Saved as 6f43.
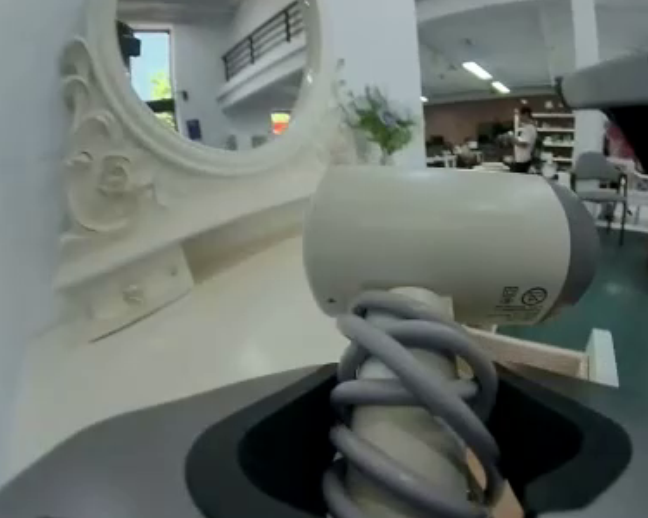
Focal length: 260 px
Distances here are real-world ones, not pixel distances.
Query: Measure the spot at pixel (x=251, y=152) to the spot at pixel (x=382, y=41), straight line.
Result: 65.2 centimetres
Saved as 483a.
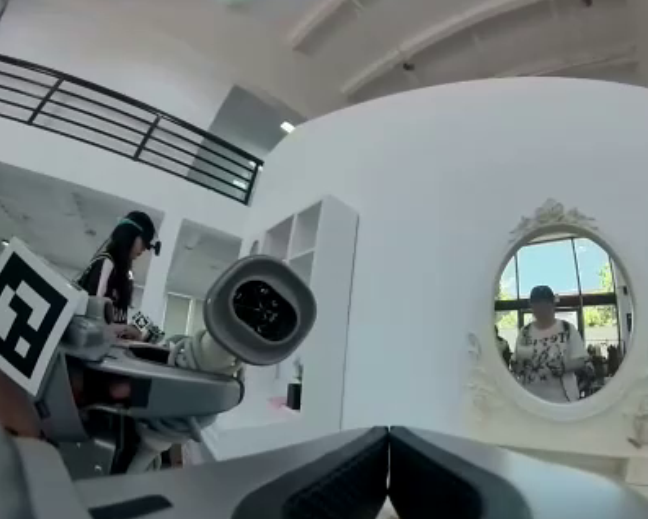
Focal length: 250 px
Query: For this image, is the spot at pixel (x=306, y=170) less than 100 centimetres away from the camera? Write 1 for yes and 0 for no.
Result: 0
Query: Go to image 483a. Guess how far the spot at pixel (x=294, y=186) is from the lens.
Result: 236.9 centimetres
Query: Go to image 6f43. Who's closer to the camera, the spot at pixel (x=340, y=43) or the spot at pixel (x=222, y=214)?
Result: the spot at pixel (x=222, y=214)
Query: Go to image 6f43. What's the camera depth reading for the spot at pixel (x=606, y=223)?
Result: 166.4 centimetres
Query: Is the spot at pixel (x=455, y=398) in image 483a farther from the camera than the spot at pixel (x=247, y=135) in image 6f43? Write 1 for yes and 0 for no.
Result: 1
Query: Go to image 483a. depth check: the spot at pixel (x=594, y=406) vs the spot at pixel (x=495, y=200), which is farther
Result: the spot at pixel (x=495, y=200)
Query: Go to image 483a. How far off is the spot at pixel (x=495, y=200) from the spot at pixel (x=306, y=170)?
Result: 179.6 centimetres
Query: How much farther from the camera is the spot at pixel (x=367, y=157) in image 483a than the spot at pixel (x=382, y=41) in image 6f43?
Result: 87.2 centimetres
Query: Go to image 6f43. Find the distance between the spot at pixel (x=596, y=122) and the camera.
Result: 138.0 centimetres
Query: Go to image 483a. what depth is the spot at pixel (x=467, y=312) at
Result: 76.1 centimetres
